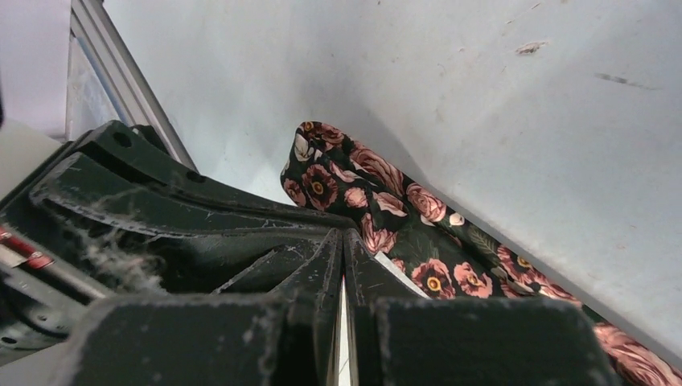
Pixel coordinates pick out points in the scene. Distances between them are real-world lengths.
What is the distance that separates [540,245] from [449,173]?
1.96 inches

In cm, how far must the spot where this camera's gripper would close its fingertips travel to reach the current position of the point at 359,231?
2.2

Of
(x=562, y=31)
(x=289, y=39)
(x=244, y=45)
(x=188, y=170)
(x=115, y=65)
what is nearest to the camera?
(x=562, y=31)

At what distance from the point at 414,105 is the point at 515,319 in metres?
0.147

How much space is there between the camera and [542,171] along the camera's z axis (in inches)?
5.45

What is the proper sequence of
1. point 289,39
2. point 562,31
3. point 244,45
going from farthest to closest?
1. point 244,45
2. point 289,39
3. point 562,31

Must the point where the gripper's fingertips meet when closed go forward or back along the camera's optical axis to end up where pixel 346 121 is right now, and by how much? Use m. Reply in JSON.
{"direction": "forward", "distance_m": 0.046}

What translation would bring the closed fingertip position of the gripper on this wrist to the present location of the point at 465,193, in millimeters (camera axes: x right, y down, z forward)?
(57, -18, 12)

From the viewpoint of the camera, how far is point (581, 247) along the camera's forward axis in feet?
0.445

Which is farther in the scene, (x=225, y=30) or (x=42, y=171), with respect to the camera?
(x=225, y=30)

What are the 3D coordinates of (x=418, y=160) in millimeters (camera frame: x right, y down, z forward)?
(37, -16, 172)

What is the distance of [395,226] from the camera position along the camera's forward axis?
170 millimetres

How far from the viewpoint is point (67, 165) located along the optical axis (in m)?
0.123

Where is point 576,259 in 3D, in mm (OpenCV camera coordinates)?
(93, 26, 138)

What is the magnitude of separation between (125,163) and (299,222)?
7.5 cm

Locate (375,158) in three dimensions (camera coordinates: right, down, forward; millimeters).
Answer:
(16, -19, 183)

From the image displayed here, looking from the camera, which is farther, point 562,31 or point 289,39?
point 289,39

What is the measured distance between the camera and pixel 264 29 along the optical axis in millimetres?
220

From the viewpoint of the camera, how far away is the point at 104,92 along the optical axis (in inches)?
16.06

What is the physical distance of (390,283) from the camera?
3.39 inches

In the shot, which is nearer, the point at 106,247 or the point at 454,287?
the point at 106,247

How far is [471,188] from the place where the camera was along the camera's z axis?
0.159 metres

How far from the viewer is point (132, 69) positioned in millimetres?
357

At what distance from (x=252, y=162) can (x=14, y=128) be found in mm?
140

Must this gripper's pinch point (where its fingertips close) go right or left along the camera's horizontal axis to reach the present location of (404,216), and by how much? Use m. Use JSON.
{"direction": "right", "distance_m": 0.031}

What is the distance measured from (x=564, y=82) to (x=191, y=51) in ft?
0.874

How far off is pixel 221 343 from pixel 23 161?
0.482ft
